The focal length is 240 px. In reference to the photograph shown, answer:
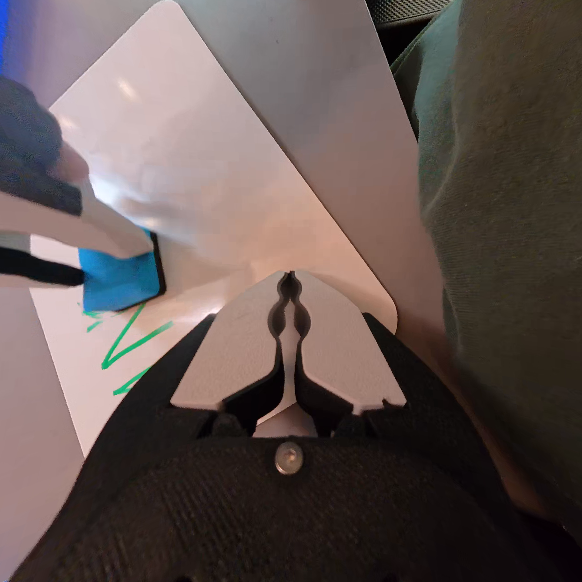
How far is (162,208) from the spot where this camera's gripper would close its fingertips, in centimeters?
11.3

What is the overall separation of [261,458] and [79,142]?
0.933 feet

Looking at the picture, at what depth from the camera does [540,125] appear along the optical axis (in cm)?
7.4

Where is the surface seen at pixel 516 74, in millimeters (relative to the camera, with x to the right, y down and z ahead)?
(71, -68, 77)

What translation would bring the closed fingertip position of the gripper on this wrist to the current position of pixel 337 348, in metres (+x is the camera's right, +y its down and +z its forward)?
(0.016, 0.028, -0.064)

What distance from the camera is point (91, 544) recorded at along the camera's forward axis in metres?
0.039

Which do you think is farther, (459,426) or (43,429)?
(43,429)

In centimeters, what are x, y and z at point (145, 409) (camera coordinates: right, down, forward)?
(-3.7, 3.0, 6.2)

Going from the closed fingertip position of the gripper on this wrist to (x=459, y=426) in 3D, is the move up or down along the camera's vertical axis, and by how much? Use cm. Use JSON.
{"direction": "down", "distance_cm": 4.2}

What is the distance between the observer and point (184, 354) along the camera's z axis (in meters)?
0.078

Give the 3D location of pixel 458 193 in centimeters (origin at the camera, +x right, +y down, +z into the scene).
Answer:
(7.0, -4.1, 10.2)

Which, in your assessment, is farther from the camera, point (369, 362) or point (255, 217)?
point (255, 217)

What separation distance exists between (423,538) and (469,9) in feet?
0.498

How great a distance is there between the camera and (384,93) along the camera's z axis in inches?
5.81

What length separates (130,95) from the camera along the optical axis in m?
0.199

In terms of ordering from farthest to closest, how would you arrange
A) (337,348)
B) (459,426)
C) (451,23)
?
(451,23) > (337,348) > (459,426)

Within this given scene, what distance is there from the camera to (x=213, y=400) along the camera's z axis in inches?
2.54

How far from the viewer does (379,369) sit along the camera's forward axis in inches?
2.90

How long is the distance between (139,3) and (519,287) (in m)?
0.343

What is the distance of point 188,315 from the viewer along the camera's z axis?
0.165m

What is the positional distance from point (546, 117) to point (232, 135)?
0.163 metres

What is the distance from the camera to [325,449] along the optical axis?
51 millimetres

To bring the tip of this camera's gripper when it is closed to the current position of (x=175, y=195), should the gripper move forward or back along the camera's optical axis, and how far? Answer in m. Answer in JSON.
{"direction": "forward", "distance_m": 0.033}

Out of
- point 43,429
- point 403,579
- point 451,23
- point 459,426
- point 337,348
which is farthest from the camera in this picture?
point 43,429

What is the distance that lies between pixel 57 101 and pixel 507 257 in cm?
35.5

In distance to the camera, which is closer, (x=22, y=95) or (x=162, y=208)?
(x=22, y=95)
